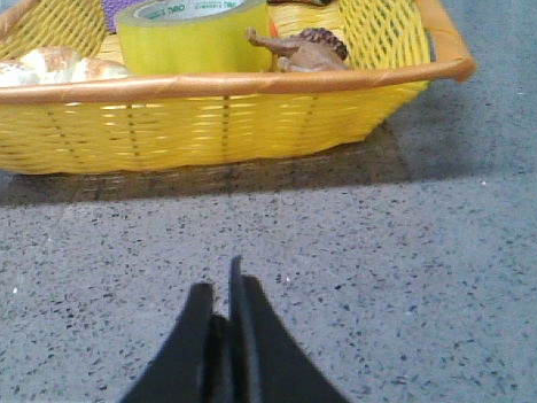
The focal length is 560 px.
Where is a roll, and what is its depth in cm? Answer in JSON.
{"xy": [189, 32], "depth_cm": 36.5}
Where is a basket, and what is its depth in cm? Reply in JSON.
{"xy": [146, 122], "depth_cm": 27.6}
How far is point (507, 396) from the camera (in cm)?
17.5
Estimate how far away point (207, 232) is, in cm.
26.6
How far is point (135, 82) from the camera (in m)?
0.26
